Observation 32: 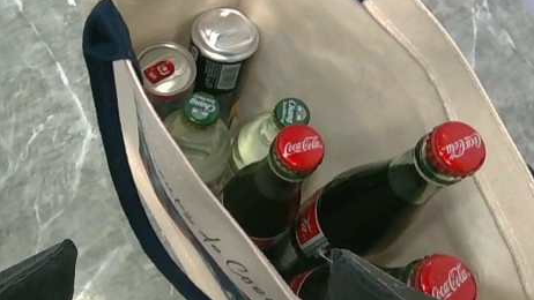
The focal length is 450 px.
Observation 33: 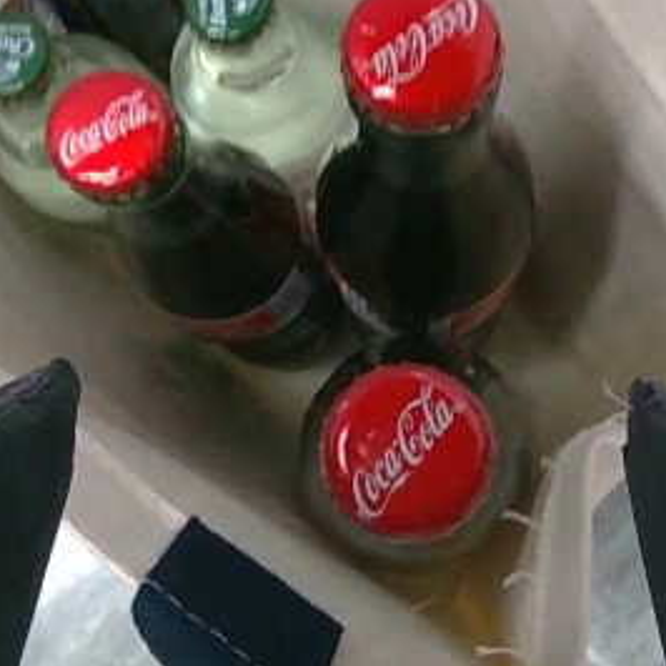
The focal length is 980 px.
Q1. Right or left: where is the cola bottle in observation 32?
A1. right

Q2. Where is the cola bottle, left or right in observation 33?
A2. left

